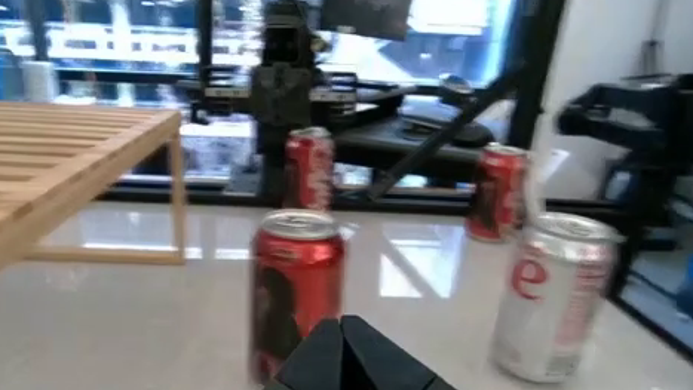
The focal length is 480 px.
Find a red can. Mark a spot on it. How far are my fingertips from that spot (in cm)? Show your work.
Where the fingertips would meet: pixel (333, 336), depth ~ 11.0 cm
Red can: pixel (309, 144), depth ~ 64.5 cm
Forward = object depth - fingertip depth = 64.5 - 11.0 = 53.5 cm
Right of the fingertips ~ 1.7 cm
Down from the fingertips ~ -16.3 cm
Distance = sqrt(forward**2 + right**2 + down**2) = sqrt(53.5**2 + 1.7**2 + (-16.3)**2) = 56.0 cm
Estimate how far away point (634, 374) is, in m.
0.39
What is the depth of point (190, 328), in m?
0.42
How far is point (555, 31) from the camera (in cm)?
64.5
